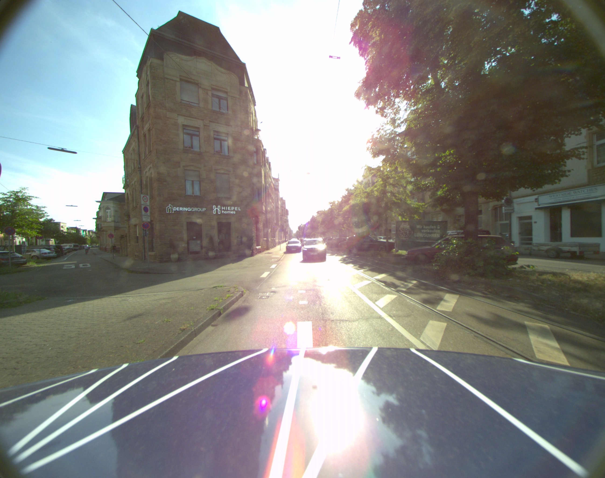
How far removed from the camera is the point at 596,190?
1275 centimetres

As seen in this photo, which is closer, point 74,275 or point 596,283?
point 596,283

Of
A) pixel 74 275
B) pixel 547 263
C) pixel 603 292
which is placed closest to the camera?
pixel 603 292

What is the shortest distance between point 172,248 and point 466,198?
17.4 metres

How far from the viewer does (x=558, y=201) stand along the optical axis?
575 inches

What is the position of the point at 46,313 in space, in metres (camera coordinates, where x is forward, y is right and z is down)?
(5.09, -6.15, 1.73)

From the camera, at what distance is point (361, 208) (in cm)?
1595

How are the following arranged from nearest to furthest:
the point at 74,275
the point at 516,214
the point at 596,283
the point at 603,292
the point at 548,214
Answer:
the point at 603,292 < the point at 596,283 < the point at 74,275 < the point at 548,214 < the point at 516,214

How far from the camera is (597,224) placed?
42.0 ft

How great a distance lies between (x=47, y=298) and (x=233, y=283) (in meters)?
5.69

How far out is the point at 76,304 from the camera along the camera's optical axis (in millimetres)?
6060

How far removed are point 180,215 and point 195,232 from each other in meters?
1.69

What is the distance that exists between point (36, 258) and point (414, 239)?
136ft

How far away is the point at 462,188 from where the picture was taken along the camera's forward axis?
699 cm

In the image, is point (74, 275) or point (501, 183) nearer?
point (501, 183)

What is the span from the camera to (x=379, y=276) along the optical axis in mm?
8754

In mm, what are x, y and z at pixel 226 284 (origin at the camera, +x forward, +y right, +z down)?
(8497, -3065, 1711)

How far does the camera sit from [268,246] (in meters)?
28.8

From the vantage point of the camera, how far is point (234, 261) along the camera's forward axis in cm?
1629

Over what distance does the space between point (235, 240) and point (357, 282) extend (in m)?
13.1

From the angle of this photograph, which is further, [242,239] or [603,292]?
[242,239]

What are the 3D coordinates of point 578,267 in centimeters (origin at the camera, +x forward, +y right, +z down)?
(931, 1202, 114)

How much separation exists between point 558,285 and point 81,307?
41.7 ft
